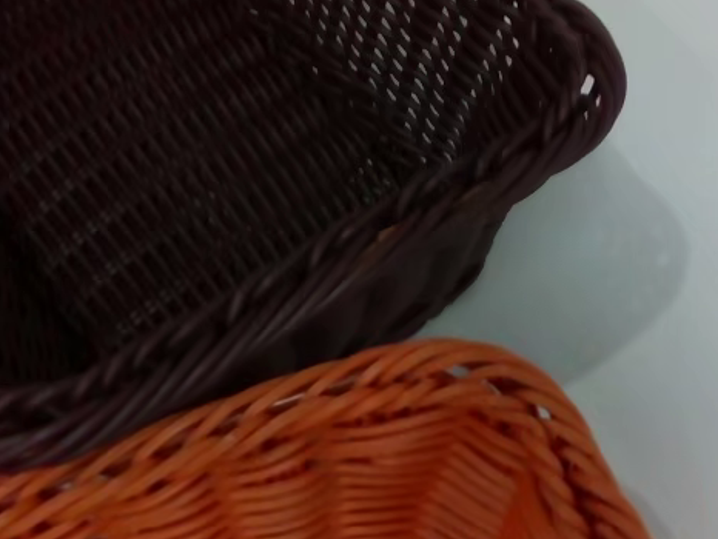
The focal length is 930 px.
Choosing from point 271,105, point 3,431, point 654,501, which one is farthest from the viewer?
point 271,105

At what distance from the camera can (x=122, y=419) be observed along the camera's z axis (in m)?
0.234

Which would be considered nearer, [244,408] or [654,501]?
[244,408]

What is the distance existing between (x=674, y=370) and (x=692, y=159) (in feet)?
0.322

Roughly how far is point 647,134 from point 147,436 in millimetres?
255

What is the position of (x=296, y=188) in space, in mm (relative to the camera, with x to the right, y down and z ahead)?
(-25, -33, 383)

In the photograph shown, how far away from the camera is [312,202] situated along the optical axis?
38.0 cm

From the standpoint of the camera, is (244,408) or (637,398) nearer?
(244,408)

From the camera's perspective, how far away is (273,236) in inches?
14.68

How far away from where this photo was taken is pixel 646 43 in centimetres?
42.0

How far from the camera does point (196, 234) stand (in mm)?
376

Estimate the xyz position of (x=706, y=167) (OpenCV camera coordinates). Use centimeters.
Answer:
(14.4, -4.3, 38.3)

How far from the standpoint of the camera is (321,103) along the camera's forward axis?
403 millimetres

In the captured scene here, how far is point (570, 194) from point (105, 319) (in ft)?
0.625

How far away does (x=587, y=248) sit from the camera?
14.47 inches

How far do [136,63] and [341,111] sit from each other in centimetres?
9.5

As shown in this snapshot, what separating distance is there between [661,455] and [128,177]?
0.236 meters

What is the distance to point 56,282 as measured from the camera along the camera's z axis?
14.46 inches

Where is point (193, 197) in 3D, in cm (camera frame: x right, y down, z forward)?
(-6.7, -2.9, 38.4)

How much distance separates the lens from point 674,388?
0.335 meters

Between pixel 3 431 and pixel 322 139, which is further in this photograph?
pixel 322 139

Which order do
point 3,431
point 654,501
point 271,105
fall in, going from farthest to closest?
point 271,105 > point 654,501 > point 3,431

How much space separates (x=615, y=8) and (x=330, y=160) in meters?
0.156
